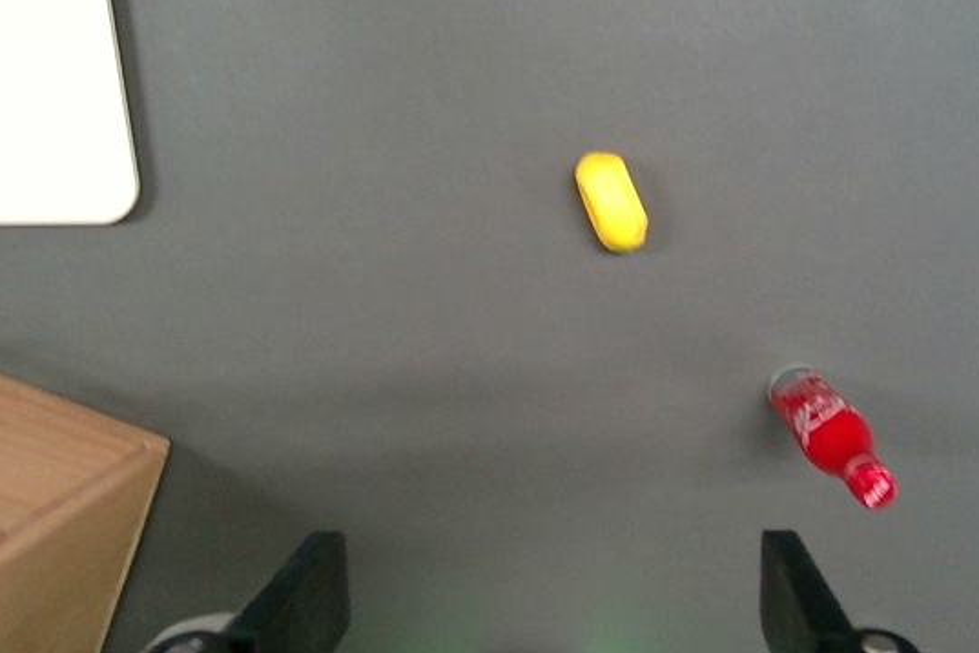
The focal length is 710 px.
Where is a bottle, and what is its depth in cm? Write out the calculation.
Location: (834, 438)
Edges: (810, 461), (858, 413)
Span in pixels = √((858 - 810)² + (461 - 413)²) = 68 px
Actual span ≈ 5.0 cm
Distance = focal length × actual span / span in pixels = 710 × 5.0 / 68 = 52.2 cm
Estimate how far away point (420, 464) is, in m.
0.65
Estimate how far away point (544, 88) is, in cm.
57.3
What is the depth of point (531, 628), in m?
0.69
